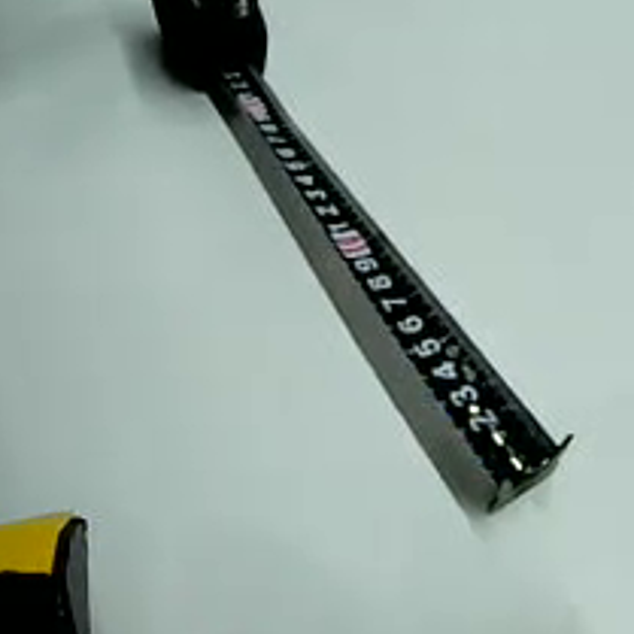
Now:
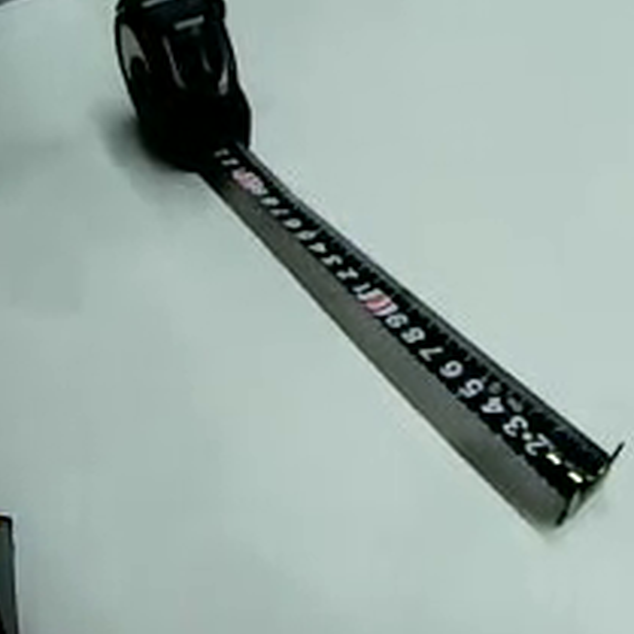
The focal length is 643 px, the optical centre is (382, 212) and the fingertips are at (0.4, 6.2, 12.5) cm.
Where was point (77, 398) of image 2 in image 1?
[46, 305]
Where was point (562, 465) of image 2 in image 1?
[504, 447]
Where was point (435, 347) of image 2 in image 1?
[399, 298]
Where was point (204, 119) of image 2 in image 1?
[218, 39]
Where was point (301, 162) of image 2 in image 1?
[312, 93]
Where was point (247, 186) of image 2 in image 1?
[250, 110]
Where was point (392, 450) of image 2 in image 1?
[343, 405]
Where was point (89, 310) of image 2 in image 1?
[81, 222]
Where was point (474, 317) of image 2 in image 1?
[446, 273]
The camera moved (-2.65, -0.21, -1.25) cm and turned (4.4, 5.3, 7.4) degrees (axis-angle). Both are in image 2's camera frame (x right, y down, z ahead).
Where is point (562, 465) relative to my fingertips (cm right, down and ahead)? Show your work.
Match in image 1: (504, 447)
Lens distortion: too large to triangulate
Estimated depth ≈ 17.5 cm
Right of the camera ≈ 5.3 cm
Down from the camera ≈ 7.5 cm
From the fingertips = (right, down, depth) − fingertips = (5.3, 7.5, 17.5) − (0.4, 6.2, 12.5) = (4.9, 1.3, 5.0) cm
Between the fingers? no
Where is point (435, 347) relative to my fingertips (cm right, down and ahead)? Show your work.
Match in image 1: (399, 298)
Lens distortion: small
With the camera's turn undone = (399, 298) rotated by (-4.4, -5.3, -7.4) degrees = (354, 350)
Shift in x = 354 − 435 = -81 px
Pixels from centre = 354 − 382 = -28 px
Depth = (focal length × move right − pixels from centre × move ahead) ÷ shift = (643 × (-2.65) − (-28) × (-1.25)) ÷ (-81) = (-1703.95 − 35) ÷ (-81) = -1738.95 ÷ (-81) = 21.5 cm
Right of the camera = (x − centre x) × depth ÷ focal length = (435 − 382) × 21.5 ÷ 643 = 1.8 cm
Down from the camera = (y − centre y) × depth ÷ focal length = (347 − 212) × 21.5 ÷ 643 = 4.5 cm
From the fingertips = (right, down, depth) − fingertips = (1.8, 4.5, 21.5) − (0.4, 6.2, 12.5) = (1.4, -1.7, 9.0) cm
Between the fingers? no
